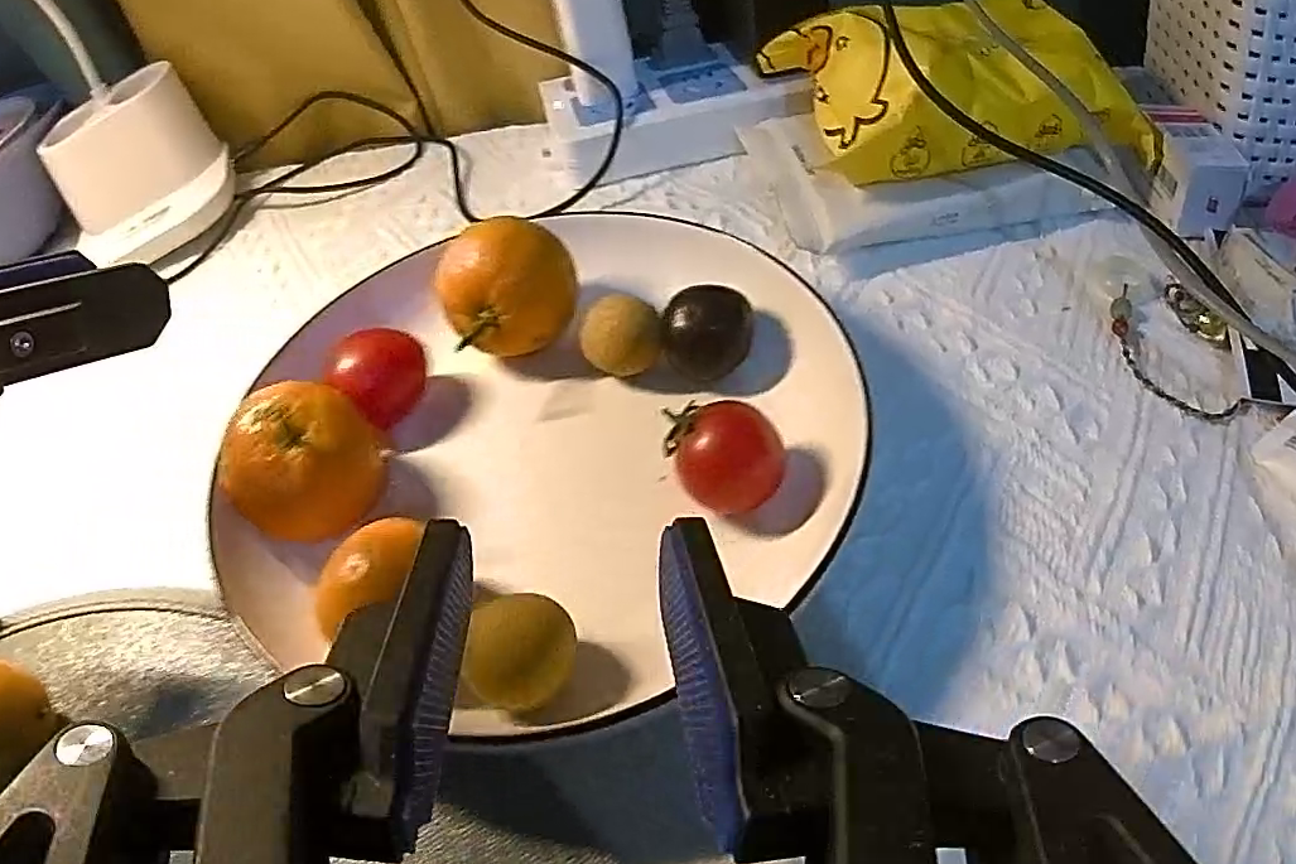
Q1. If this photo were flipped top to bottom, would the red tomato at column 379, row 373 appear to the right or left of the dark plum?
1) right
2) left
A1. 2)

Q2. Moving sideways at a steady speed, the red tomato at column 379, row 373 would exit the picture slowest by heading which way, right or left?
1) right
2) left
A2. 1)

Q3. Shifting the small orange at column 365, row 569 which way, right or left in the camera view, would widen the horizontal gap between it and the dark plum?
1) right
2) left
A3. 2)

